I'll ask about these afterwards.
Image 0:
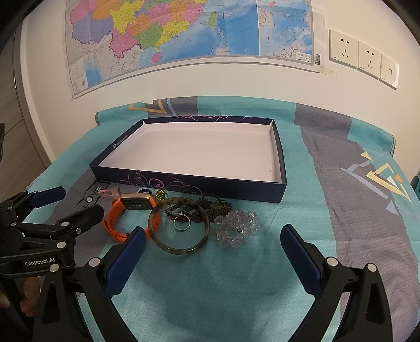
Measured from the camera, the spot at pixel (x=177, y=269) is 13.1 cm away.
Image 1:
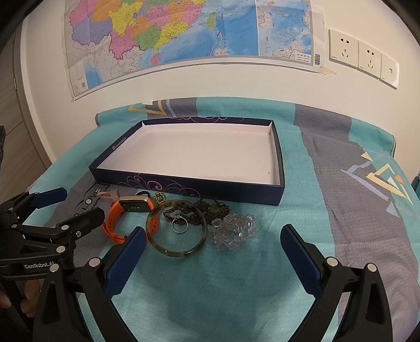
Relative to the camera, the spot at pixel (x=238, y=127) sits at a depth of 32.0 cm.
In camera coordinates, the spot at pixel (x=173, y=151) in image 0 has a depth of 28.3 cm.
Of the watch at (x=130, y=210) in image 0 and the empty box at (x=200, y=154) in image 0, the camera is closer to the watch.
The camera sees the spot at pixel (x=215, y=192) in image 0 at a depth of 19.1 cm.
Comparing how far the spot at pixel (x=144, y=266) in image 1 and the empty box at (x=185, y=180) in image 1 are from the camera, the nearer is the spot at pixel (x=144, y=266) in image 1.
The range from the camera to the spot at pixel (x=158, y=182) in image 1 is 20.0 cm.
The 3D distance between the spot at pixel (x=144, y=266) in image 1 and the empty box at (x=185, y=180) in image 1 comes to 10.3 cm.
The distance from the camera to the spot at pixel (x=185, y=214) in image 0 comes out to 17.6 cm.
